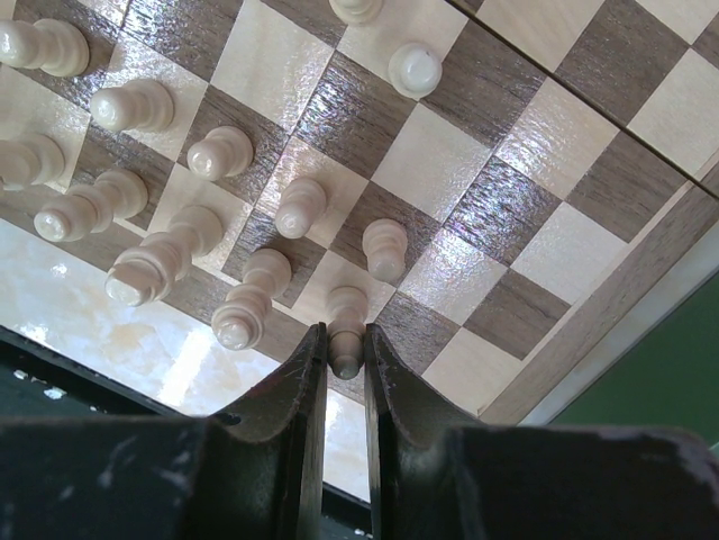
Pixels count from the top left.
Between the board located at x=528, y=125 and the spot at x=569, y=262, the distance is 0.053 m.
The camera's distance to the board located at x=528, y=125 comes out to 0.144 m.
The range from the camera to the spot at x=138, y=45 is 0.139 m.
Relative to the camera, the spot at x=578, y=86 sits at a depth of 0.139 m.
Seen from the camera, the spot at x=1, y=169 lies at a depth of 0.130 m.
